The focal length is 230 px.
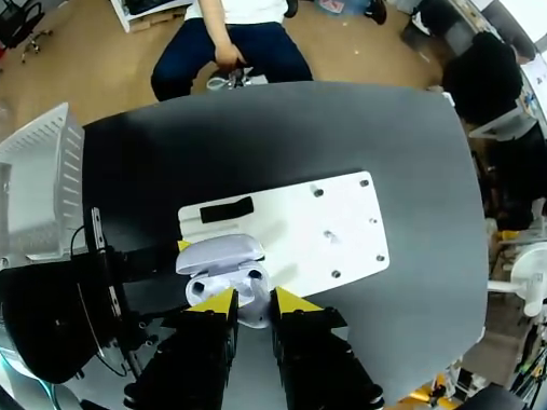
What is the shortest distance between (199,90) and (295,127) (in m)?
1.06

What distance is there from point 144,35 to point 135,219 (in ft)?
5.60

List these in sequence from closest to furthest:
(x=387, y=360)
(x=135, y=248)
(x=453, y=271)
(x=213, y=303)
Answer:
1. (x=213, y=303)
2. (x=135, y=248)
3. (x=387, y=360)
4. (x=453, y=271)

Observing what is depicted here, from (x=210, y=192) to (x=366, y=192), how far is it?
0.775ft

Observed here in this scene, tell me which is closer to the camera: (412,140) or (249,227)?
(249,227)

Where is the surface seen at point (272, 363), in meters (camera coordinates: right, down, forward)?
(0.001, 0.242, 0.290)

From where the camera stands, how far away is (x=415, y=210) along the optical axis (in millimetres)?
359

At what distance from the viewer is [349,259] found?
0.32m

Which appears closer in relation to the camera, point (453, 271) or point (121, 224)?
point (121, 224)

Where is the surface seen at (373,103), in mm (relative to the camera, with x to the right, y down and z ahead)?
(195, -196, 380)

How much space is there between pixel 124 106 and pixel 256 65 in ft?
2.87

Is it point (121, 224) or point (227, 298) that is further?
point (121, 224)

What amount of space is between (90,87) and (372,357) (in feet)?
6.32

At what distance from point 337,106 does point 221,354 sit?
1.303ft

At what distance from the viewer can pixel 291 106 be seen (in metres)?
0.35

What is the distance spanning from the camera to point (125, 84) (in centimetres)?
106.9

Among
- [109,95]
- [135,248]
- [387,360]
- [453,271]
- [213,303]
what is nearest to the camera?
[213,303]

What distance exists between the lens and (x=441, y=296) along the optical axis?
0.35 m

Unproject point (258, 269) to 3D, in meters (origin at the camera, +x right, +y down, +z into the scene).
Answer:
(-0.008, 0.034, 0.116)

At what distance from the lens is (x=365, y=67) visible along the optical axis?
1.30 m

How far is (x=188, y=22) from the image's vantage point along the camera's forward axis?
2.068 ft

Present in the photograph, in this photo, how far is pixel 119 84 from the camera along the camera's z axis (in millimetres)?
1063

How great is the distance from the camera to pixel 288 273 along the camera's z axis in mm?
307
